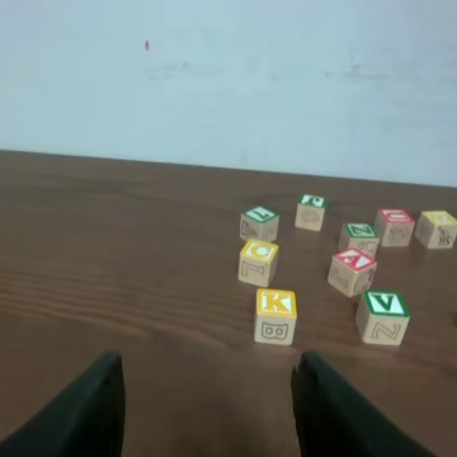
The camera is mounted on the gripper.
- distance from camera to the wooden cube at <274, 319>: 12.2 inches
